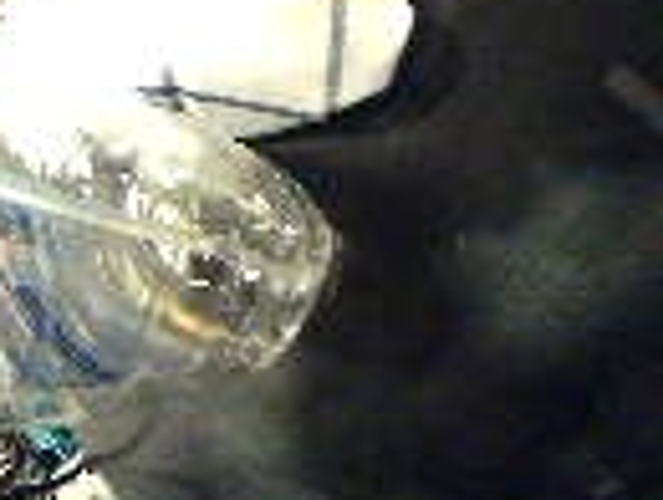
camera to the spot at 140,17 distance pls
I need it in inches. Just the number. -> 3.9
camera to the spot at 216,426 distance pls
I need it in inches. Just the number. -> 6.7
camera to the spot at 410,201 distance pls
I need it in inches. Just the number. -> 5.1
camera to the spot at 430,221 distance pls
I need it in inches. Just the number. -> 5.1
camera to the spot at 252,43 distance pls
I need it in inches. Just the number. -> 3.8
